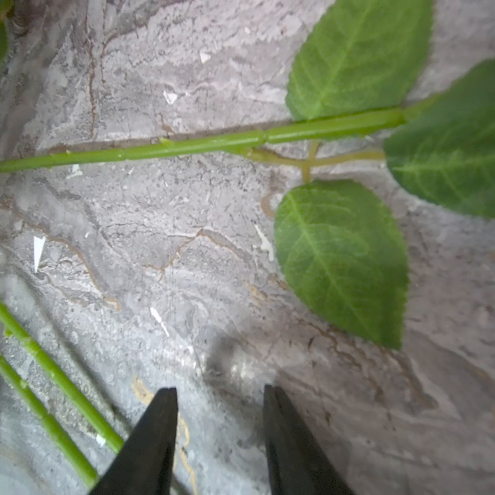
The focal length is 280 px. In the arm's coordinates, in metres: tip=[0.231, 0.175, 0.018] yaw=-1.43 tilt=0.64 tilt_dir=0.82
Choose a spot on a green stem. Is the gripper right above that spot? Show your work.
Green stem: pixel (366, 122)
Going straight down, the gripper lands at: (236, 388)
Error right in the picture ≈ 0.043 m
Error up in the picture ≈ 0.083 m
Picture right, in the arm's axes = (cos(yaw), sin(yaw)) = (cos(-1.43), sin(-1.43)) = (0.140, -0.990)
Picture up, in the arm's axes = (-sin(yaw), cos(yaw)) = (0.990, 0.140)
Move = error right × picture right + error up × picture up = 0.043 × (0.140, -0.990) + 0.083 × (0.990, 0.140) = (0.088, -0.031) m
New position = tip + move = (0.231, 0.175) + (0.088, -0.031) = (0.319, 0.144) m
Length of the move = √(0.088² + (-0.031)²) = 0.093 m
Lined up (within 0.02 m)? 0.093 ≥ 0.02, so no
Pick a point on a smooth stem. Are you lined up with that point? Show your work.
Smooth stem: pixel (58, 435)
Going straight down, the gripper lands at: (236, 388)
Error right in the picture ≈ -0.081 m
Error up in the picture ≈ -0.031 m
Picture right, in the arm's axes = (cos(yaw), sin(yaw)) = (cos(-1.43), sin(-1.43)) = (0.140, -0.990)
Picture up, in the arm's axes = (-sin(yaw), cos(yaw)) = (0.990, 0.140)
Move = error right × picture right + error up × picture up = -0.081 × (0.140, -0.990) + (-0.031) × (0.990, 0.140) = (-0.042, 0.076) m
New position = tip + move = (0.231, 0.175) + (-0.042, 0.076) = (0.189, 0.251) m
Length of the move = √((-0.042)² + 0.076²) = 0.087 m
Lined up (within 0.02 m)? 0.087 ≥ 0.02, so no
